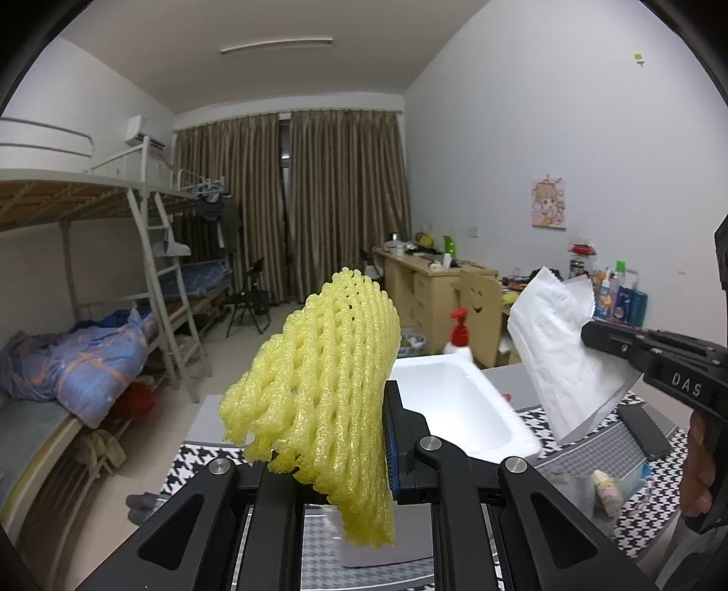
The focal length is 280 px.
The range from the camera to the spot at pixel (x=503, y=308) is 1.08 metres.
Of the spot at pixel (x=453, y=475) and the spot at pixel (x=245, y=185), the camera is farther from the spot at pixel (x=245, y=185).
Seen from the camera, the spot at pixel (x=322, y=101) lies at a depth of 3.04 metres.
